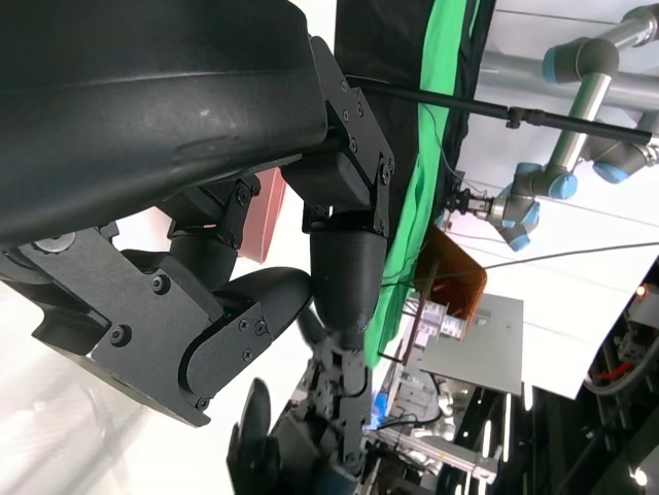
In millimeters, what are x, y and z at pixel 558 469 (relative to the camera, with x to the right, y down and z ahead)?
(2451, 2434, 4426)

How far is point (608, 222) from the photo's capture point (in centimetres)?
188.8

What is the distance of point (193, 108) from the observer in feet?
0.22

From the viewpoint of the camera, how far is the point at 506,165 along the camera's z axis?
1.95 m

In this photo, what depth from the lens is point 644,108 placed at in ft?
4.64

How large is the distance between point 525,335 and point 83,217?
8.550ft

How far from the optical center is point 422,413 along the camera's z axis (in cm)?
355.7

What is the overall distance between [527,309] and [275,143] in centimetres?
245.9

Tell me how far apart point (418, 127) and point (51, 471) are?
0.81 m

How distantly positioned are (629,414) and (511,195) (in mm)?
4050

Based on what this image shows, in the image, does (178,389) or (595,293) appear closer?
(178,389)

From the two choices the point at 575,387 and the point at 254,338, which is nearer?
the point at 254,338

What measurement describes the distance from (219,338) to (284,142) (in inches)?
1.91

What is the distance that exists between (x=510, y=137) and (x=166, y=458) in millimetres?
1920

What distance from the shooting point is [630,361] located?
171.93 inches

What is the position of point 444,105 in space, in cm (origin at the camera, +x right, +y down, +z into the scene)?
(21.6, -28.0, 80.4)

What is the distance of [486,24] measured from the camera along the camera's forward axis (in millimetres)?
1255

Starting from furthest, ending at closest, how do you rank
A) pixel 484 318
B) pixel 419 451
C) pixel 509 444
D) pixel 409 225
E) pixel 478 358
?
pixel 509 444 > pixel 419 451 > pixel 484 318 > pixel 478 358 > pixel 409 225

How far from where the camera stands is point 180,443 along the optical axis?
43.8 cm

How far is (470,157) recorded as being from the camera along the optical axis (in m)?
2.00

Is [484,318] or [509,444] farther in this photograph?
[509,444]

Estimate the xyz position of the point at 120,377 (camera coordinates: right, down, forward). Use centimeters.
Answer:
(-4.2, 2.5, 7.9)

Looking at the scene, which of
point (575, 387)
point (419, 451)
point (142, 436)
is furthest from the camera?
point (419, 451)
